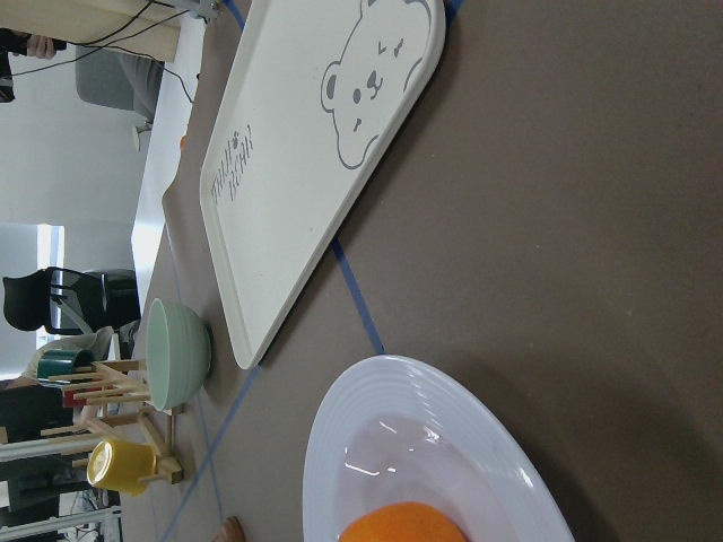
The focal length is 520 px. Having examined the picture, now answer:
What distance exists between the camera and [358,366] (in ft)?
0.939

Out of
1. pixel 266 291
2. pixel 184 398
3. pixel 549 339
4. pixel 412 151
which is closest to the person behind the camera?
pixel 549 339

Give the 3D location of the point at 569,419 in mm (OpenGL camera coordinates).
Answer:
(85, -61, -213)

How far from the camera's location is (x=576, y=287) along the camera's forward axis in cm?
21.1

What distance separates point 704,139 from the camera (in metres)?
0.171

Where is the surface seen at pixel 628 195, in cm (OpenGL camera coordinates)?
(9.9, 2.7, -19.2)

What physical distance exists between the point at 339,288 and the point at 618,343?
0.695 feet

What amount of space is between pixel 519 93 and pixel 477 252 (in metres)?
0.076

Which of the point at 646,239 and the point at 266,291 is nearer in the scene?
the point at 646,239

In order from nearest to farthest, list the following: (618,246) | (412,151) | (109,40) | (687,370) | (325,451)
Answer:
(687,370), (618,246), (412,151), (325,451), (109,40)

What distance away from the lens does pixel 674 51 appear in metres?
0.179

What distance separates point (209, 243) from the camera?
1.986ft

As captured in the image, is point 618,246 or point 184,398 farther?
point 184,398

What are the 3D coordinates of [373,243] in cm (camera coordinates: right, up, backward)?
(0.7, 1.7, -33.7)

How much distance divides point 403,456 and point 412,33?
0.237 meters

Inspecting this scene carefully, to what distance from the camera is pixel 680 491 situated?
17.6 cm

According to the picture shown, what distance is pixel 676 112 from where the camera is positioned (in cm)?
17.8

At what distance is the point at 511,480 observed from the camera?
0.640ft

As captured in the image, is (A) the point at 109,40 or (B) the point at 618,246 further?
(A) the point at 109,40

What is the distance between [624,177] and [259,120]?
0.383 meters

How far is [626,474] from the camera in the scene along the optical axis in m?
0.192

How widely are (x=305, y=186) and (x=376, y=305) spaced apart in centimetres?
13.4

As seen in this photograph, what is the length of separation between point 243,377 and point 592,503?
0.401m
